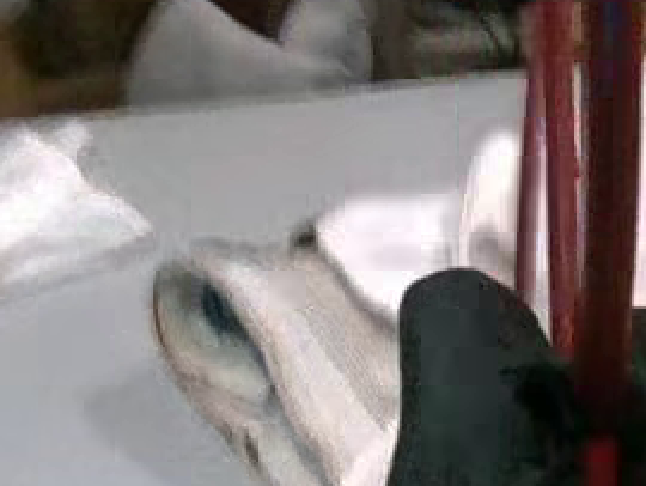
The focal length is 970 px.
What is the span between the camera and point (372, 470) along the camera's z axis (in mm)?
257

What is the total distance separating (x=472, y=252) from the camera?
37.3 centimetres

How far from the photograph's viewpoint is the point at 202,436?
0.384 m

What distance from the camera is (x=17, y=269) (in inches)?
21.67

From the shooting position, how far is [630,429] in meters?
0.071

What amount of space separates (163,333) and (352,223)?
0.091 metres

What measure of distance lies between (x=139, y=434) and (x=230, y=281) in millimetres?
71

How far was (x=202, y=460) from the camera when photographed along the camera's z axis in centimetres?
37.0

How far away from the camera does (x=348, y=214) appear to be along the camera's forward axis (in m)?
0.427

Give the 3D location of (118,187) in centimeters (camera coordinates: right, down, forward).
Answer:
(-12.7, -3.4, 65.4)

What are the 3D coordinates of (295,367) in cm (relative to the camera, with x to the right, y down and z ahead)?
(-0.9, 4.4, 34.7)

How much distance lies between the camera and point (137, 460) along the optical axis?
0.379 meters

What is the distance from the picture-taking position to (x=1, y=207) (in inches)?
24.30

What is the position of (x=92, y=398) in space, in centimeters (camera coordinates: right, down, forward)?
(-9.4, 6.5, 42.6)
